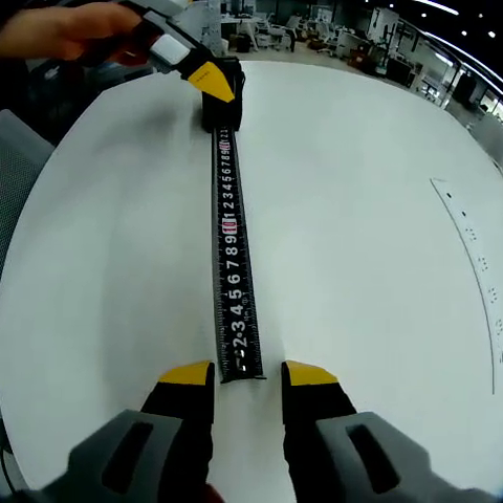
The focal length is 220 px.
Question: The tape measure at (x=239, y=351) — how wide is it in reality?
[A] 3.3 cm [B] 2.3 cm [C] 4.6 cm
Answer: [B] 2.3 cm

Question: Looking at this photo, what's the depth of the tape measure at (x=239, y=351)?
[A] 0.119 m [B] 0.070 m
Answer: [A] 0.119 m

